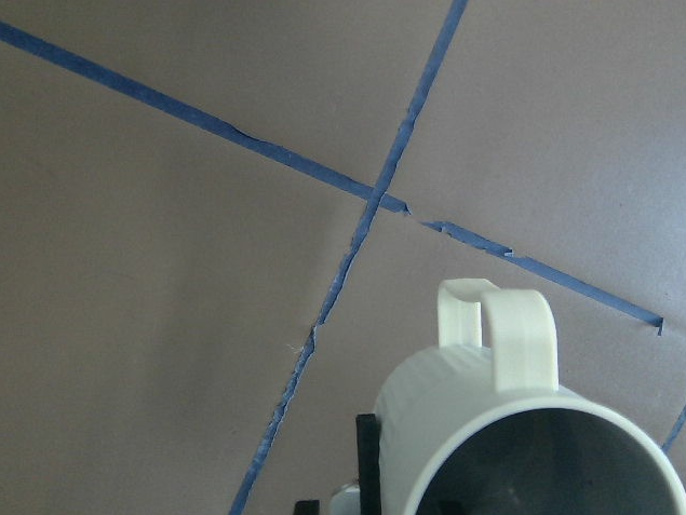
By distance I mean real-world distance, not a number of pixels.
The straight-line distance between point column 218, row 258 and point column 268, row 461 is 16.7 centimetres.
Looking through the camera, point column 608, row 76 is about 38.5 centimetres away.
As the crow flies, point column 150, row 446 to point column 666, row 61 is 49.2 centimetres.
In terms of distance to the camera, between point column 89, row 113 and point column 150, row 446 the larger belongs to point column 150, row 446.
